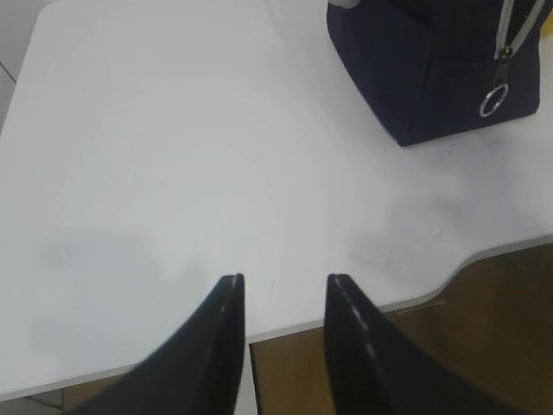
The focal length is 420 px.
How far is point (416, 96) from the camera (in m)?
0.348
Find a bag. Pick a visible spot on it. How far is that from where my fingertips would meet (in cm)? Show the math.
Where the fingertips would meet: pixel (286, 319), depth ≈ 12.0 cm
Bag: pixel (441, 68), depth ≈ 32.6 cm
Ahead = object depth - fingertip depth = 32.6 - 12.0 = 20.6 cm
Right of the fingertips ≈ 12.2 cm
Down from the fingertips ≈ -13.0 cm
Straight-line distance = √(ahead² + right² + down²) = √(20.6² + 12.2² + (-13.0)²) = 27.2 cm
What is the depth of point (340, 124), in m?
0.402
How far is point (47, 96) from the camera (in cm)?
47.9
